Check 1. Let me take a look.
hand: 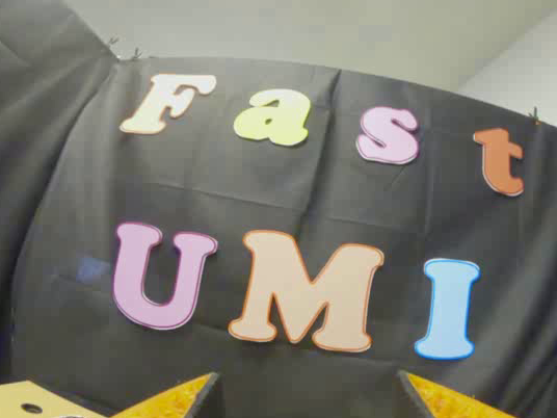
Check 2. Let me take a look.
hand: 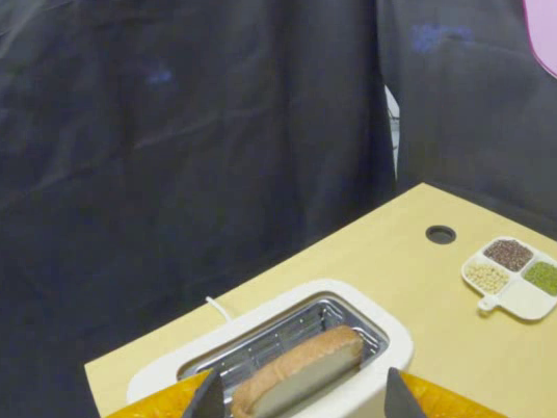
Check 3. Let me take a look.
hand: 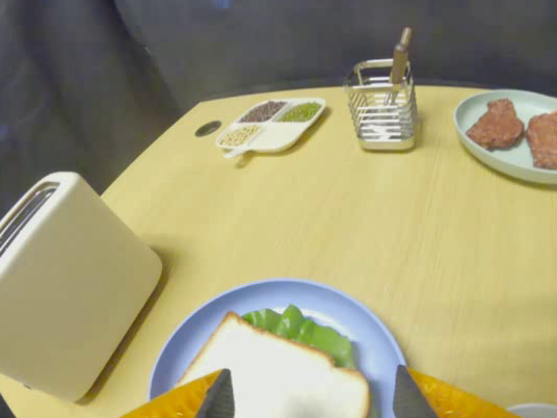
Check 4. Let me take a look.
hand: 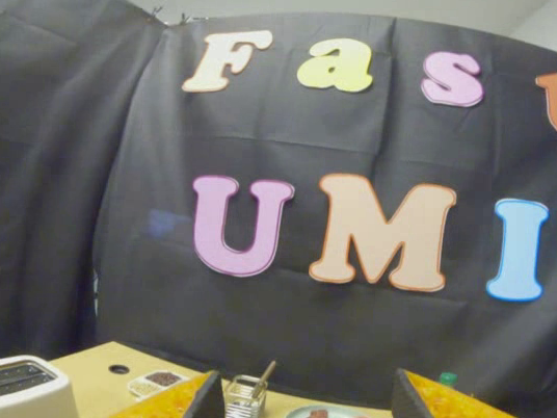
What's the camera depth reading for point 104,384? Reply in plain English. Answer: The depth at point 104,384 is 60.1cm.
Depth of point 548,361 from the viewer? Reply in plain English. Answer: From the look of it, point 548,361 is 61.8cm from the camera.
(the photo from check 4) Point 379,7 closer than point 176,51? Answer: No.
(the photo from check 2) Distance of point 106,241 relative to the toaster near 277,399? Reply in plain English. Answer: The distance separating the toaster near 277,399 and point 106,241 is roughly 59.7cm.
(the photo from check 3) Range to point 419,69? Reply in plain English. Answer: From the lens, point 419,69 is about 57.1cm away.
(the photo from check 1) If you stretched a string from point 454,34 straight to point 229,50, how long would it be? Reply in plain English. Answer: Measured in 3D, the distance from point 454,34 to point 229,50 is 154.3cm.
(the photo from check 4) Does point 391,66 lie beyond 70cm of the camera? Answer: Yes.
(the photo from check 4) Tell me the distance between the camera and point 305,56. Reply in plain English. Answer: Point 305,56 has a depth from the camera of 101.1cm.
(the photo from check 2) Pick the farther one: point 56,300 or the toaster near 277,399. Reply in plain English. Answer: Of the two, point 56,300 and the toaster near 277,399, the farther is point 56,300.
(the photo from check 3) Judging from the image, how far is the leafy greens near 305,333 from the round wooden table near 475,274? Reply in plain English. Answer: The vector from the leafy greens near 305,333 to the round wooden table near 475,274 has a length of 15.5cm.
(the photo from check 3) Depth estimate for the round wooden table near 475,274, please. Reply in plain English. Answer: The distance from the camera to the round wooden table near 475,274 comes out to 24.8cm.
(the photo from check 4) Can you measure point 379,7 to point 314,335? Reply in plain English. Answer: The distance of point 379,7 from point 314,335 is about 206.3cm.
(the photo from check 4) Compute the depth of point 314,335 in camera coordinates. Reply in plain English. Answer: Point 314,335 lies at roughly 82.4cm from the camera.
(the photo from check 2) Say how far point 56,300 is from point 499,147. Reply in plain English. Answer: Taking depth into account, point 56,300 and point 499,147 are 101.7cm apart.
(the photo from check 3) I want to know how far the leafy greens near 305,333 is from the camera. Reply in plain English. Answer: The depth of the leafy greens near 305,333 is 24.7cm.
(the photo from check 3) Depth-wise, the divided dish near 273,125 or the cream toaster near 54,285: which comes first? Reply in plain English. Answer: Between the divided dish near 273,125 and the cream toaster near 54,285, the one that comes first in depth is the cream toaster.
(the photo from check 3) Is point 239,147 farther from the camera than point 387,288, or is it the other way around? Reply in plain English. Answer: Looking at point 239,147 and point 387,288, the one further back is point 239,147.
